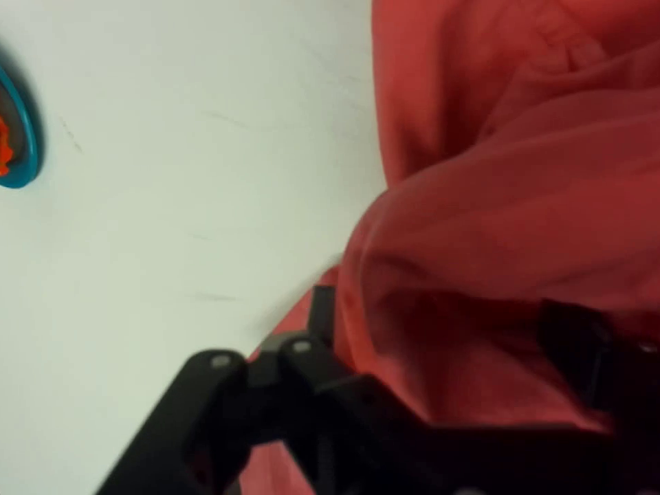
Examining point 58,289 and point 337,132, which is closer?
point 337,132

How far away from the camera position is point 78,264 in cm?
36.5

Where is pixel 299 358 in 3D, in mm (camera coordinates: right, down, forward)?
(-7, 26, 116)

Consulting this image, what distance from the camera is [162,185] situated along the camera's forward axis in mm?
290

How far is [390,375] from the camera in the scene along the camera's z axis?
0.448 ft

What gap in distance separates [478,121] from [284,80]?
0.293 feet

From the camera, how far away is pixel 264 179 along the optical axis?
25.1 centimetres

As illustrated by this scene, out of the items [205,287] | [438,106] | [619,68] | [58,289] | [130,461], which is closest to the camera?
[130,461]

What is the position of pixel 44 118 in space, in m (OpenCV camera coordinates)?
(-0.179, -0.081, 0.322)

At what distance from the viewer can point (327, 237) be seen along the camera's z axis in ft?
0.803

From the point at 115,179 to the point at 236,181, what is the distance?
0.313ft

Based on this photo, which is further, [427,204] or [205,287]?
[205,287]

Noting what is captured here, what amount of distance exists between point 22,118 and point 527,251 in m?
0.315

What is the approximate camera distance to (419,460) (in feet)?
0.251

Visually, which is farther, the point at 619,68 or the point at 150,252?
the point at 150,252

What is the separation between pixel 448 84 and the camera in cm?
18.2

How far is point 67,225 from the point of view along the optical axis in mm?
353

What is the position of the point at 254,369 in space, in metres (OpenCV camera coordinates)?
(-0.018, 0.029, 0.120)

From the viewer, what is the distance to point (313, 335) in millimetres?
128

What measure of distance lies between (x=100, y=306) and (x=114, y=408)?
0.103 meters

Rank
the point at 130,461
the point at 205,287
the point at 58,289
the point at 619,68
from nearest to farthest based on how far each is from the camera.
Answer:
the point at 130,461 < the point at 619,68 < the point at 205,287 < the point at 58,289

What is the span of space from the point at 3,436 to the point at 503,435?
655 mm

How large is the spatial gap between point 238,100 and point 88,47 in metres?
0.103
